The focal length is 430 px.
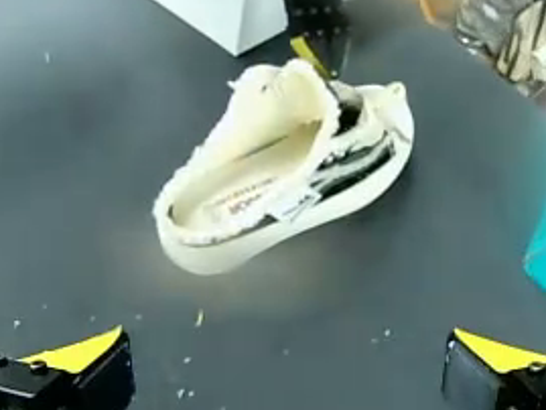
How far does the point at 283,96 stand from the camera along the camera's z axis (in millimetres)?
335

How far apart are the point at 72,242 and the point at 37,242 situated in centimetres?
3.2

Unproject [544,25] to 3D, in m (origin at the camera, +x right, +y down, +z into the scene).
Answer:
(1.142, -0.752, 1.424)

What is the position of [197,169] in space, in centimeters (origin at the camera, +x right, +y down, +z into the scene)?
(-5.7, -2.7, 32.1)

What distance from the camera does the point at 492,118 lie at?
491 mm

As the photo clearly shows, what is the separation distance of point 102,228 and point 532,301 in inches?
15.92

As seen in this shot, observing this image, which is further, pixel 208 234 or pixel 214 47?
pixel 214 47

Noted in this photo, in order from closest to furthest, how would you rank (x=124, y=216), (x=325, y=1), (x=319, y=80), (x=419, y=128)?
(x=325, y=1) → (x=319, y=80) → (x=124, y=216) → (x=419, y=128)

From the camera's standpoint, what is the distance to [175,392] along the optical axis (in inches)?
10.98

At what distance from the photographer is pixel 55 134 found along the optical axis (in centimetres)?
37.2

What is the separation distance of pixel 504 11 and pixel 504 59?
21.7cm

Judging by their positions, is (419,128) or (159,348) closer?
(159,348)

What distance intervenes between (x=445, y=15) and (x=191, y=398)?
214.6cm

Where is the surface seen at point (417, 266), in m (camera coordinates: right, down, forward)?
(0.127, 0.056, 0.362)

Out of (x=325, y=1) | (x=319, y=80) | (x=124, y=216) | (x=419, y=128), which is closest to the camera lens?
(x=325, y=1)

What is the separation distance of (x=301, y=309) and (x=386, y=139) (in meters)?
0.16

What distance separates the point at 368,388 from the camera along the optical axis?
0.30m

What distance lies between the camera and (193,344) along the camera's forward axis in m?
0.30

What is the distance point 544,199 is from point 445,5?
1.83 meters

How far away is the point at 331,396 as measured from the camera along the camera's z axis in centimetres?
29.4

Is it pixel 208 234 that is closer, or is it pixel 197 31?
pixel 208 234

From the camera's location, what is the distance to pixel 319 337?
0.32 m

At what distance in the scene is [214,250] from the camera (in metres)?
0.31
